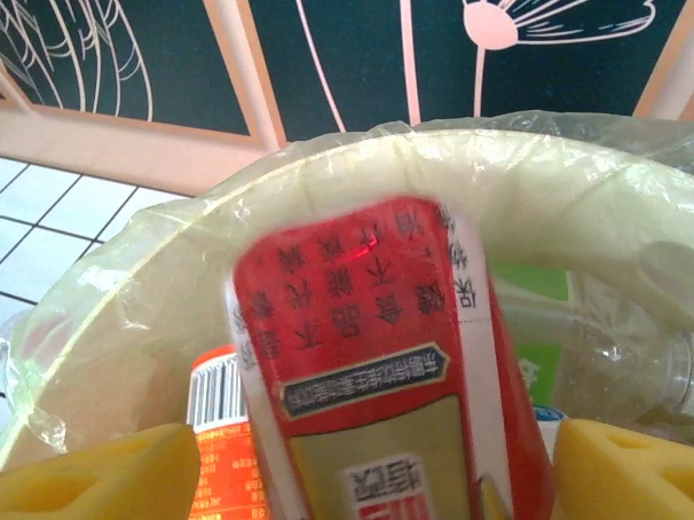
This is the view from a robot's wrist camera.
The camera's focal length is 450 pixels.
Say whether the arm needs to shift left or right to align with the bin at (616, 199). Tell me briefly.
right
How far forward, along the gripper's axis, is the bin from the tips of the jaws? Roughly is fine. Tell me briefly.
Approximately 10 cm.
Determine, in the wrist camera frame, whether the TCP must shift up or down to point straight at the bin. Tell me briefly.
The gripper should go up.
